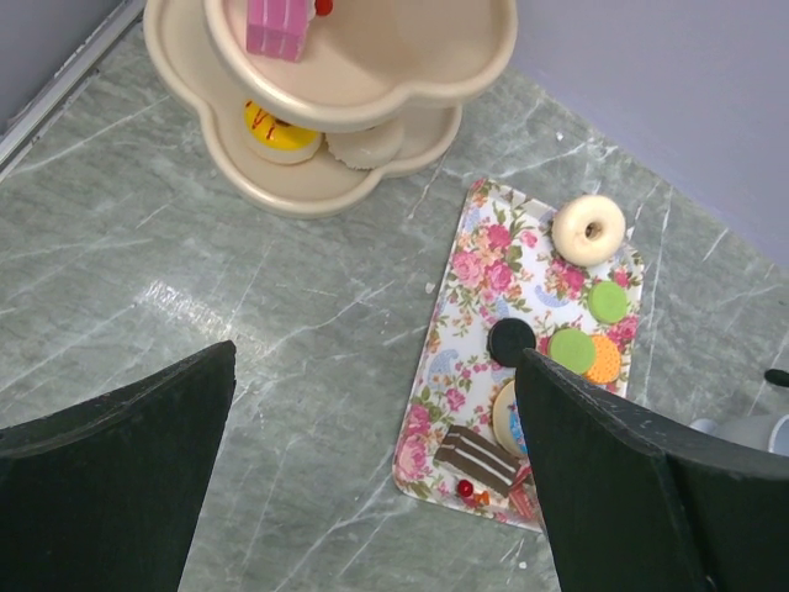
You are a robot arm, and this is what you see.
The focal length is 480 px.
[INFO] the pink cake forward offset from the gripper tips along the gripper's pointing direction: 20.7 cm
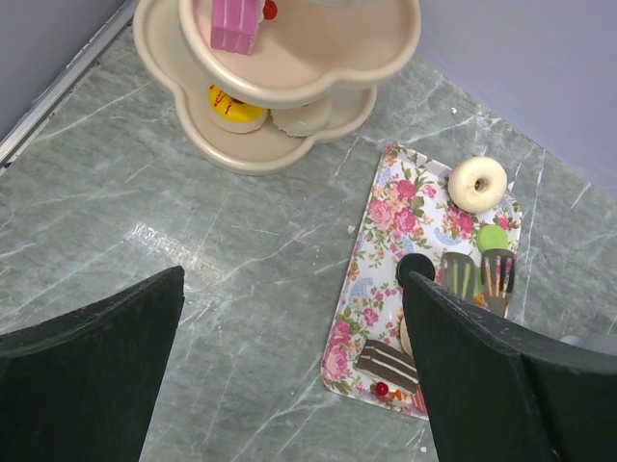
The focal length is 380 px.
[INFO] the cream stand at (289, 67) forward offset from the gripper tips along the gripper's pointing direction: 22.0 cm
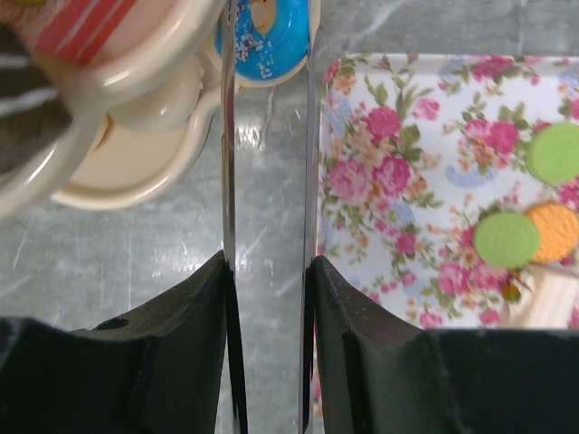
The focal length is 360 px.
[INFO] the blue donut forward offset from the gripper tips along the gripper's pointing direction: 10.1 cm
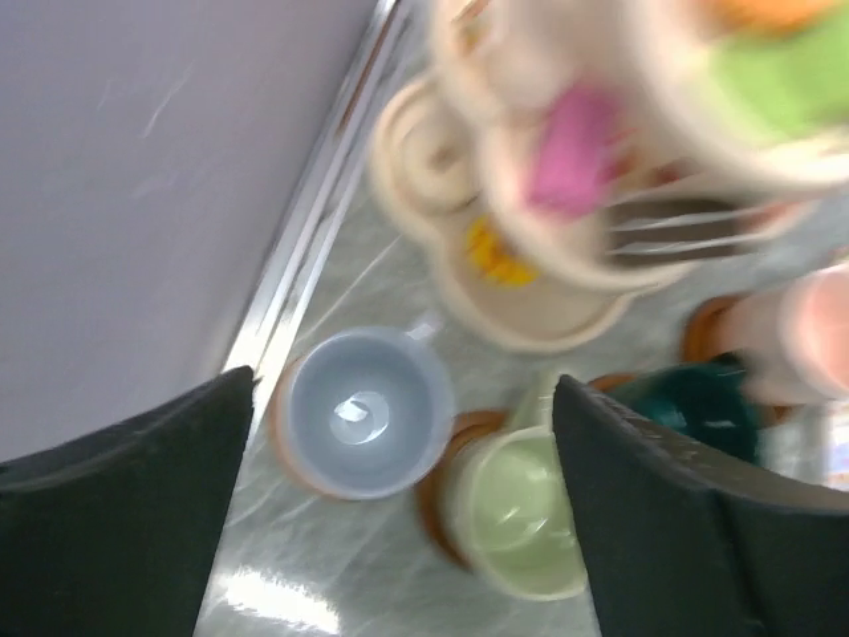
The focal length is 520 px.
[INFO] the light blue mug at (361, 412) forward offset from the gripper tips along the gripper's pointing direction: 8.0 cm
